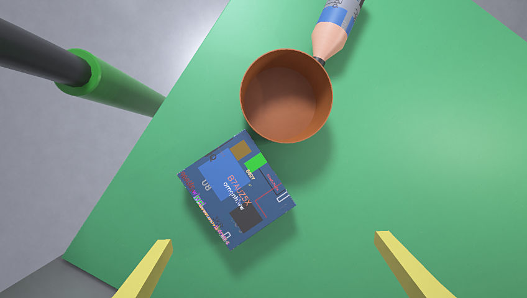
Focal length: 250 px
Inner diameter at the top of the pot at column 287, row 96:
16.2 cm
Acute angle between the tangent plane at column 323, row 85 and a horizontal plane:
87°
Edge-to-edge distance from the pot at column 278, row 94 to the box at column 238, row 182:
0.9 cm
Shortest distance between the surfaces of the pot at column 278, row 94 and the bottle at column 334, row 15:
1.0 cm
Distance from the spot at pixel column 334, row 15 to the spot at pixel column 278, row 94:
17.5 cm
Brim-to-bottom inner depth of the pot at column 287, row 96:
8.2 cm
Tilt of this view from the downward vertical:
5°
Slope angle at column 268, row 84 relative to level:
0°
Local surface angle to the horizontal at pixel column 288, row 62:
84°
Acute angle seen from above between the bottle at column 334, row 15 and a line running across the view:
65°
